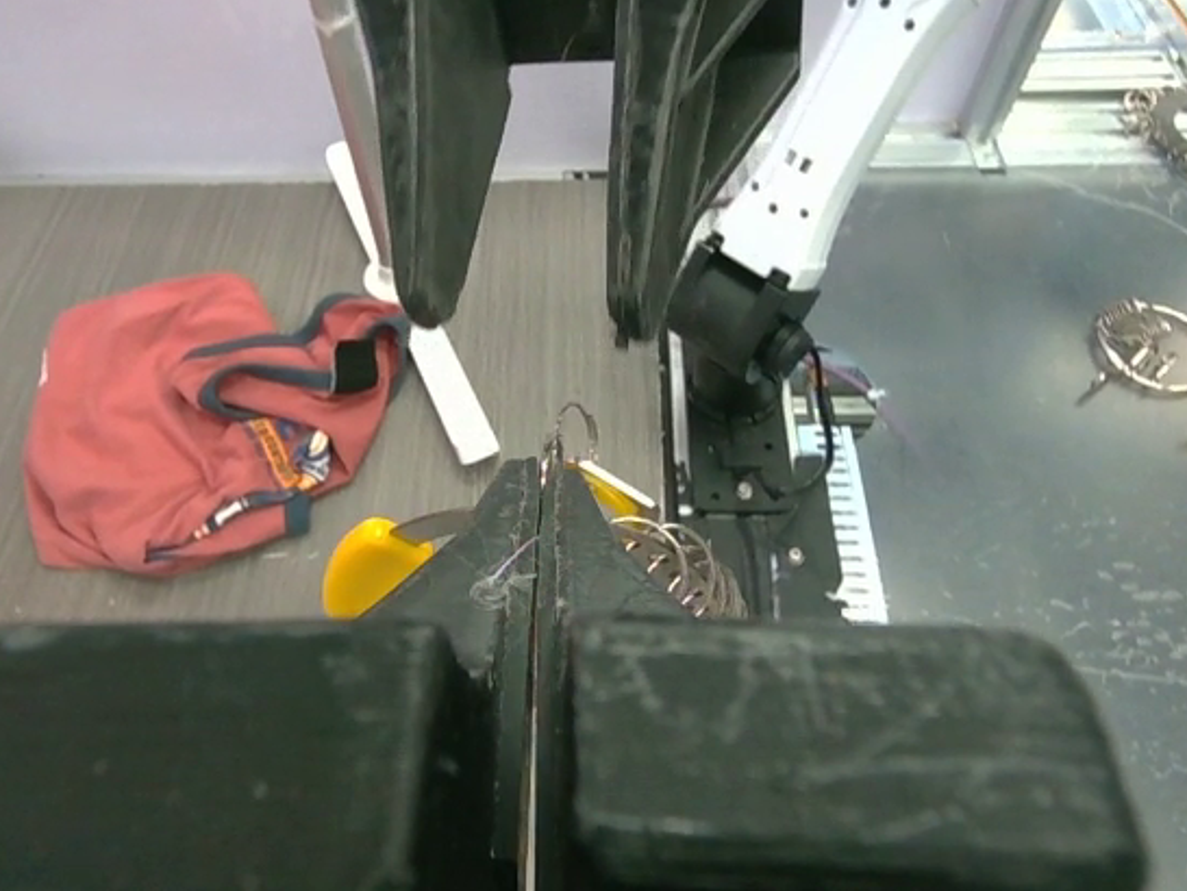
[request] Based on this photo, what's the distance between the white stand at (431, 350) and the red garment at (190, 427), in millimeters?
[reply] roughly 180 mm
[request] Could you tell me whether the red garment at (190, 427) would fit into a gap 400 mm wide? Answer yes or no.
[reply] Yes
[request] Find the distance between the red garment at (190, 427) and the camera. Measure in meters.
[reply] 0.600 m, roughly.
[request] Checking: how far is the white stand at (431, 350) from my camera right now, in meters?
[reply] Its depth is about 0.648 m.
